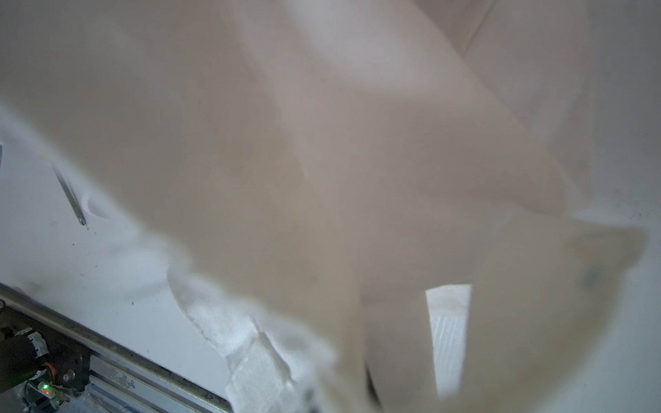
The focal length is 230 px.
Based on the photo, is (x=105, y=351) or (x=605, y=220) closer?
(x=605, y=220)

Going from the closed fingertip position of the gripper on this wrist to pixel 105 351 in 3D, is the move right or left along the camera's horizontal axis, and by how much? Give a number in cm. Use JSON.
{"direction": "left", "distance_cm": 33.1}

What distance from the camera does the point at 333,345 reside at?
130 millimetres

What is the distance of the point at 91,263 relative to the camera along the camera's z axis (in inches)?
12.53

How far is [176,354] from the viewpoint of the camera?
29.7cm

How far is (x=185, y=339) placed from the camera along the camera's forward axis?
29.0 cm

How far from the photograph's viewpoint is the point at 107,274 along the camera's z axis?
12.34 inches

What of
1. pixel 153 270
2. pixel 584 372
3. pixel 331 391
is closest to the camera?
pixel 331 391

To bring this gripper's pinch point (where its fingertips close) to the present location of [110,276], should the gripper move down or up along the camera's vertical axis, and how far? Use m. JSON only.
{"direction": "down", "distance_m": 0.043}

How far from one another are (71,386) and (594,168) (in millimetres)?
659

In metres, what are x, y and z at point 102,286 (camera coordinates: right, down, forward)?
(-0.323, 0.108, 0.320)

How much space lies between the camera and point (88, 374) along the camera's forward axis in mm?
343

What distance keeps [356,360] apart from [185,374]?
1.112 feet

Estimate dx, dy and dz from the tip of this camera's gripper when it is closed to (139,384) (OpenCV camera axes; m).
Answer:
(-0.269, 0.183, 0.222)

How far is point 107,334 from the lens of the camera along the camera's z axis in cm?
32.9

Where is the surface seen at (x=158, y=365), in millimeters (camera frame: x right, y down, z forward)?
(-236, 203, 308)

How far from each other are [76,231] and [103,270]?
6.4 cm

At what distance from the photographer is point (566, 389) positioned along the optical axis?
18.8 cm

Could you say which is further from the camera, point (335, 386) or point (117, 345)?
point (117, 345)

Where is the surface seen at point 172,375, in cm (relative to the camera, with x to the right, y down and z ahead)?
(-21.3, 21.2, 30.3)

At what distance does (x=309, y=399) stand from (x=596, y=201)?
0.241 m

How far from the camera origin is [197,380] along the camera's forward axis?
291 mm

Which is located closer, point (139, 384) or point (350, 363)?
point (350, 363)

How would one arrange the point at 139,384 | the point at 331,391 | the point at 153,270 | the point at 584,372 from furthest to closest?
the point at 139,384 → the point at 153,270 → the point at 584,372 → the point at 331,391

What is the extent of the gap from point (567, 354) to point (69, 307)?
0.600 meters

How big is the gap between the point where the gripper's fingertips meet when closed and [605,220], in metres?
0.224

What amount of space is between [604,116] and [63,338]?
2.209 ft
